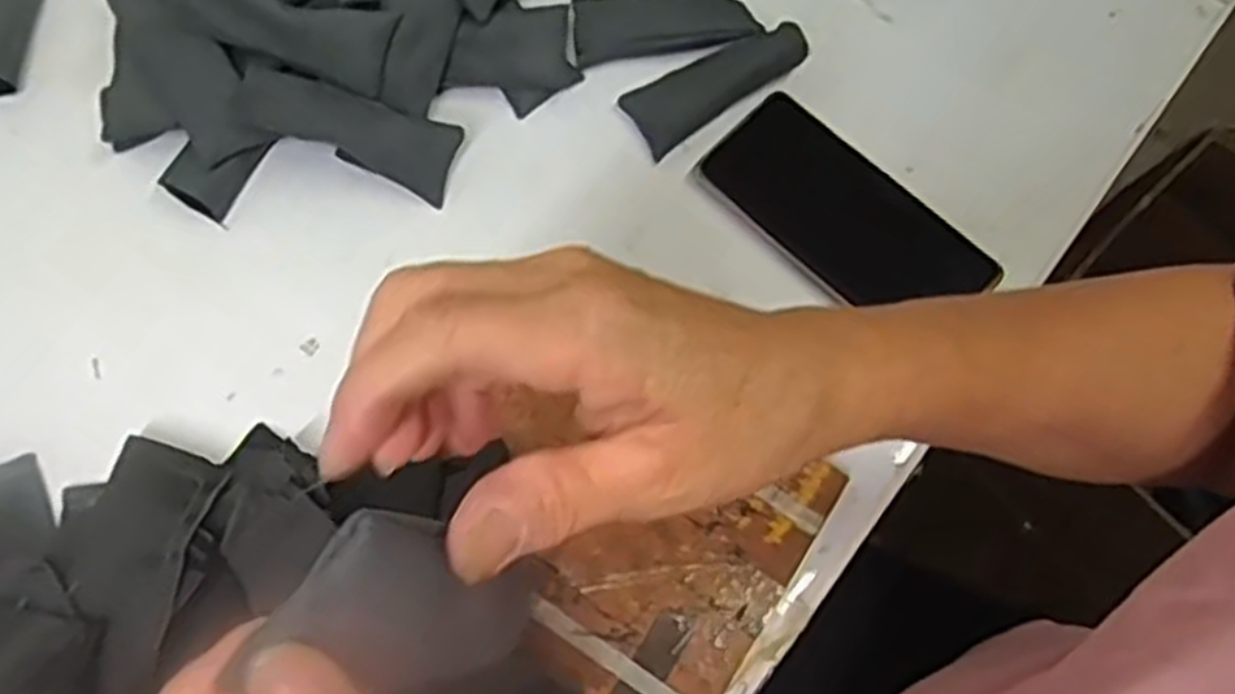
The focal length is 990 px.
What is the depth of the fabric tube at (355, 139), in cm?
50.7
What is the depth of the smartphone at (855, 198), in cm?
52.6
